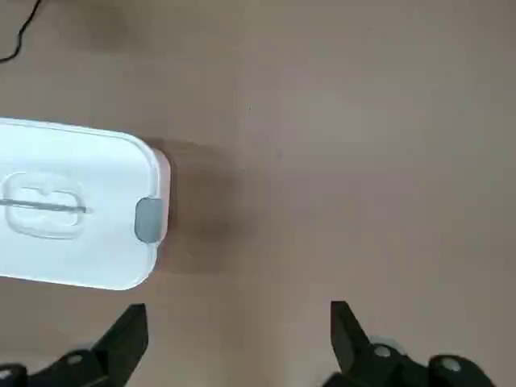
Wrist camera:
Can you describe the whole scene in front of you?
I'm looking down at a plain, brownish, slightly shiny surface that is mostly empty. A pale container with rounded corners and a grey clip sits partly out of view on the left, with a bit of dark cord above it. My black gripper fingers reach in from the bottom edge.
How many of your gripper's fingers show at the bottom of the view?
Two fingers
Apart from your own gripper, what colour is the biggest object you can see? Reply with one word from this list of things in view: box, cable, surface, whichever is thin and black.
Cable
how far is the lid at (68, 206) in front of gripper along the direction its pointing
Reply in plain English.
Projected onto the approach axis, the distance from the fingertips to the lid at (68, 206) comes to 30.1 centimeters.
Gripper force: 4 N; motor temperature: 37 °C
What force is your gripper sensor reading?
4 N
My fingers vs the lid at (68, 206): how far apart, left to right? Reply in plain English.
Seen from the wrist camera, the lid at (68, 206) is offset from the fingertips by 27.2 centimeters left.
